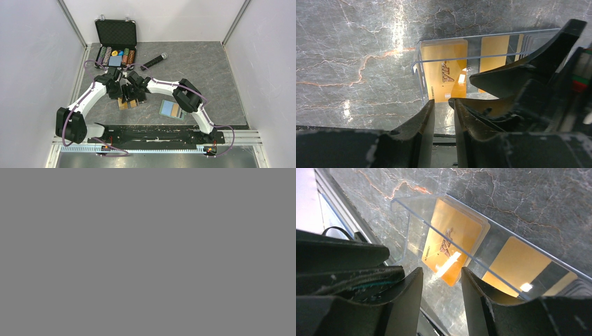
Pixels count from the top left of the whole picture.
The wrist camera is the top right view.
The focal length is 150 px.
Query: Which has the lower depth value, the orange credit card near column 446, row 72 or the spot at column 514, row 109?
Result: the spot at column 514, row 109
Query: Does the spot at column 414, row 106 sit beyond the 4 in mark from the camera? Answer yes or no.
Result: yes
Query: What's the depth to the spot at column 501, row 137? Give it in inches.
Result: 1.3 in
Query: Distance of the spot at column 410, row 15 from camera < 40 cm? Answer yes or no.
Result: yes
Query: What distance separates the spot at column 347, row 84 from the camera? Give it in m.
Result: 0.212 m
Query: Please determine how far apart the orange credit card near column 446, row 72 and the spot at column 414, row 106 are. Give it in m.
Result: 0.088 m
